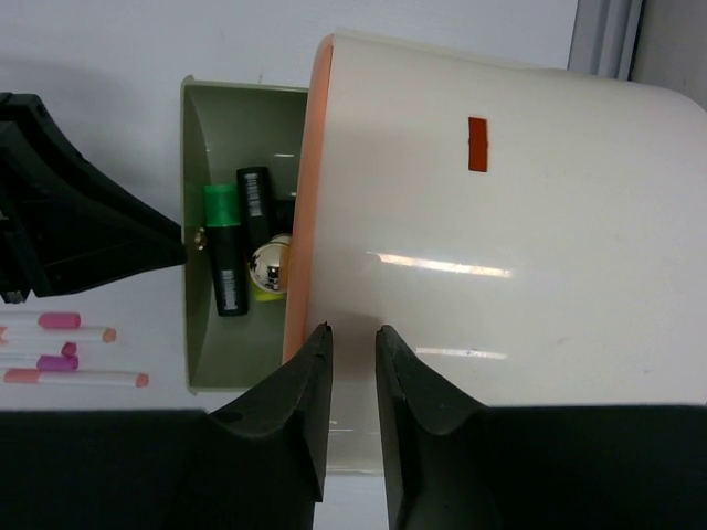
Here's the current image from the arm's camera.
Operator: Compute the depth of the surface at (143, 62) in camera coordinates. I need it in cm. Roughly is fine. Digits only.
Robot: 36
Operator: Distance of the surface at (126, 453) from the lens in cm? Roughly is fine. Digits only.
Robot: 3
Operator: The surface at (276, 314) and the surface at (472, 436): which one is nearer to the camera?
Robot: surface at (472, 436)
Operator: Can you see whether the surface at (277, 201) or the surface at (579, 175) is farther from the camera?
Robot: surface at (277, 201)
Operator: Distance from camera to the surface at (423, 306): does it exceed 6.7 centimetres?
Robot: yes
